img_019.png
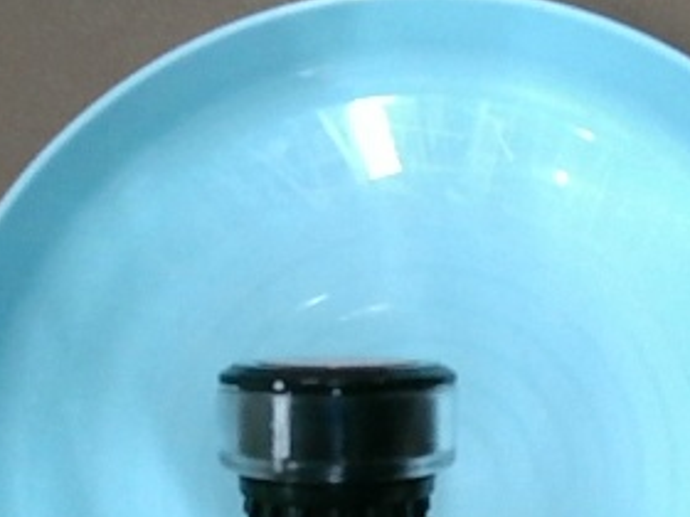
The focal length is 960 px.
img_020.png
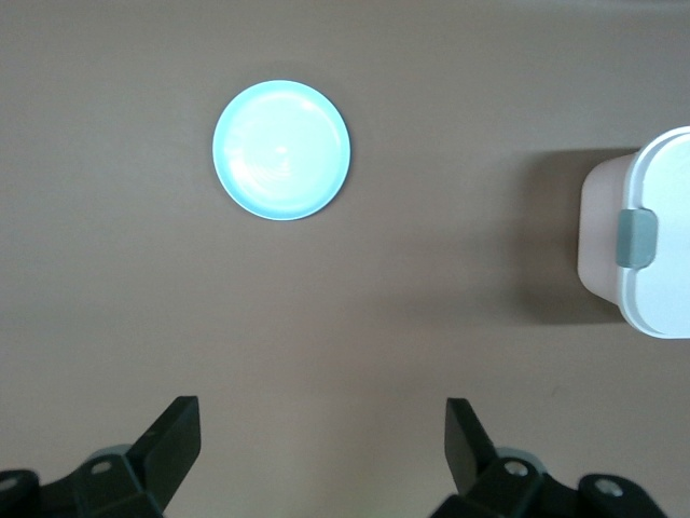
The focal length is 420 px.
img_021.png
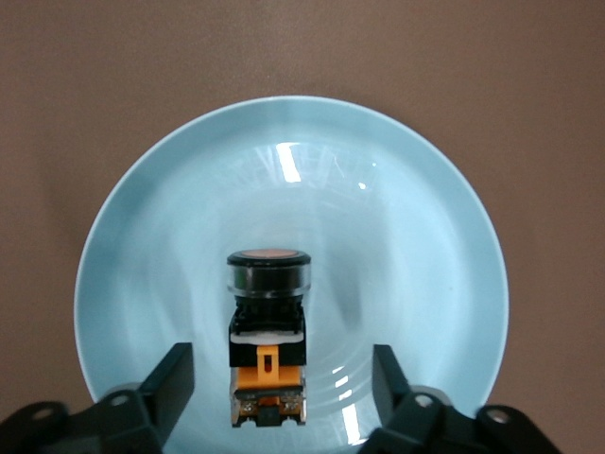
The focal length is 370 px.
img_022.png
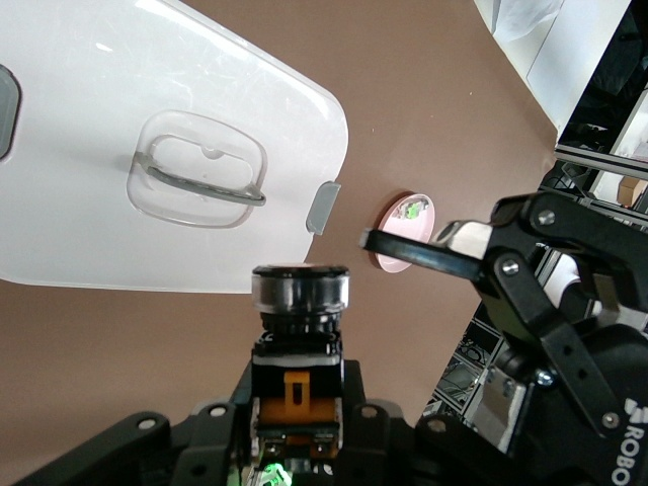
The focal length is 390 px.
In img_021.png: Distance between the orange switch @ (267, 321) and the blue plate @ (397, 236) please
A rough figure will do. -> about 7 centimetres
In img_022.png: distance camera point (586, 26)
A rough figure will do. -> about 105 centimetres
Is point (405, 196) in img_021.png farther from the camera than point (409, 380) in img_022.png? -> no
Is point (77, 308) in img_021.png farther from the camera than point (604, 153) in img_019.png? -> no
